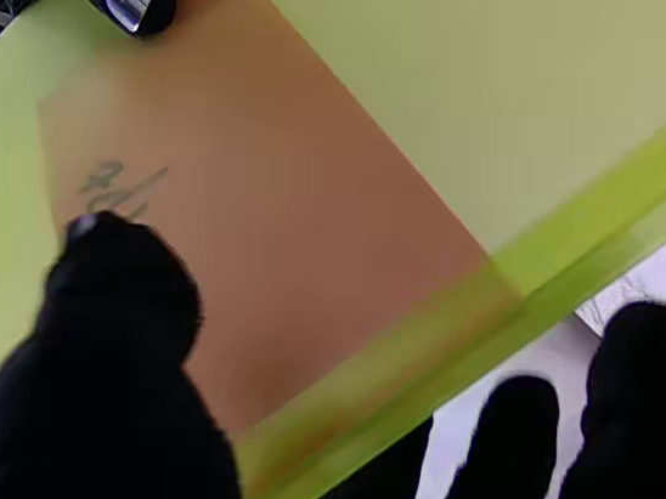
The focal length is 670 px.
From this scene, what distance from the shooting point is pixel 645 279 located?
1.561 feet

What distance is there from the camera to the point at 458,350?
10.9 centimetres

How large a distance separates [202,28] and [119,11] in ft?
0.080

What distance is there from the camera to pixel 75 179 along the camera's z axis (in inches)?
7.46

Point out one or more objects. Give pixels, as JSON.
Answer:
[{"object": "receipt", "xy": [269, 207]}, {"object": "white sheet", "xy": [531, 359]}]

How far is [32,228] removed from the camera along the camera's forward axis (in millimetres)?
187

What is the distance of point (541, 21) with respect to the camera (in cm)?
12.6

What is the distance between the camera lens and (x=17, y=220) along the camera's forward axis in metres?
0.193

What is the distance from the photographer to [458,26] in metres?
0.136

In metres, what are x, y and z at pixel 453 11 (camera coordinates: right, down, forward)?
(0.025, -0.049, 0.139)

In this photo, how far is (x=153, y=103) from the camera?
18.9 cm

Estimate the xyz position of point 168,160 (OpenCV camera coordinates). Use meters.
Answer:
(-0.040, -0.021, 0.174)
